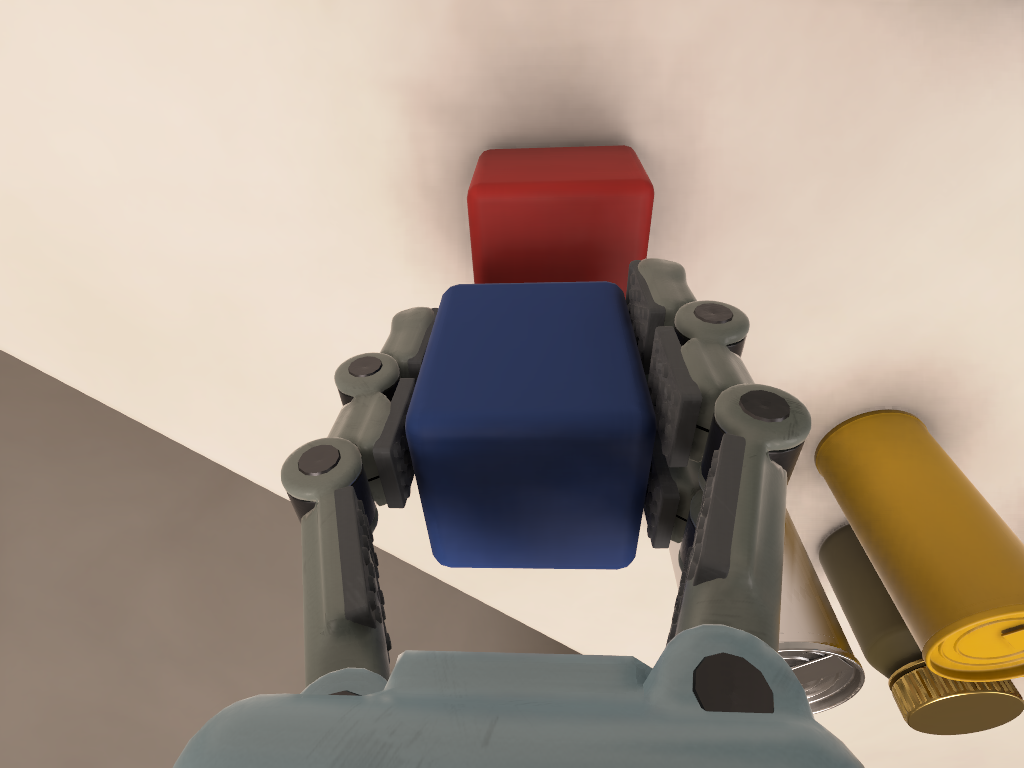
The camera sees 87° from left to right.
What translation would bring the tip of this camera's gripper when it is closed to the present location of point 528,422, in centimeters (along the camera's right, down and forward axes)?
(-0.3, 1.7, -4.4)

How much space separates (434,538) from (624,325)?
0.07 meters

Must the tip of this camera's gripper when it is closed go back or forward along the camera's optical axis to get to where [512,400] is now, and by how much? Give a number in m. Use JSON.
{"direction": "back", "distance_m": 0.041}

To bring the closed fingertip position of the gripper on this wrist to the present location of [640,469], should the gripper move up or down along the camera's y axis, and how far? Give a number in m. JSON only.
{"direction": "down", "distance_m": 0.026}

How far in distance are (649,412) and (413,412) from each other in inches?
1.79

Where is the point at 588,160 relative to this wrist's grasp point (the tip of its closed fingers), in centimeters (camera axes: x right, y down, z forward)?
(2.1, -6.8, 3.9)

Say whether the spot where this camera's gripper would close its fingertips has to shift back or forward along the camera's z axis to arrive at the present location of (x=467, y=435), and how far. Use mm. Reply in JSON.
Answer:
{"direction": "back", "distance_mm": 43}

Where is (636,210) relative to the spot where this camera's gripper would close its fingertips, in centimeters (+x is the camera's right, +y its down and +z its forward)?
(3.4, -4.5, 2.3)

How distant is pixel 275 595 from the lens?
1053mm

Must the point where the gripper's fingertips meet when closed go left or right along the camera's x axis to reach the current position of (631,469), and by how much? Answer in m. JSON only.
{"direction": "right", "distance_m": 0.018}

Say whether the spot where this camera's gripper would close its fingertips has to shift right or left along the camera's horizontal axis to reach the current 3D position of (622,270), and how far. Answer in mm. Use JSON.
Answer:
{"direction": "right", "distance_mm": 32}

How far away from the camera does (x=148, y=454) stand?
104.1 centimetres

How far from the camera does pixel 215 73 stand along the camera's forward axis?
0.638 feet

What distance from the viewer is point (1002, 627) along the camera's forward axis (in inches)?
7.99

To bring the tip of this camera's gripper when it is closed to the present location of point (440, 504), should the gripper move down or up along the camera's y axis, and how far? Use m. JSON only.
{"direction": "down", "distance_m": 0.035}

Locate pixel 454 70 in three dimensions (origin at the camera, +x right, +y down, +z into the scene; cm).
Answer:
(-2.0, -11.2, 19.1)

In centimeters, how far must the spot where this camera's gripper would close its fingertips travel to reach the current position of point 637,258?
5.9

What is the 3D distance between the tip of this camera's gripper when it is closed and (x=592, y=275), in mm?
51

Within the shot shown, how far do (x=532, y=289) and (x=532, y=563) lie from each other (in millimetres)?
69

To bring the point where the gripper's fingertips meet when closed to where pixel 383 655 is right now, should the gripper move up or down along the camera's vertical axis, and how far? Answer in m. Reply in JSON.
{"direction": "down", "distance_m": 0.050}
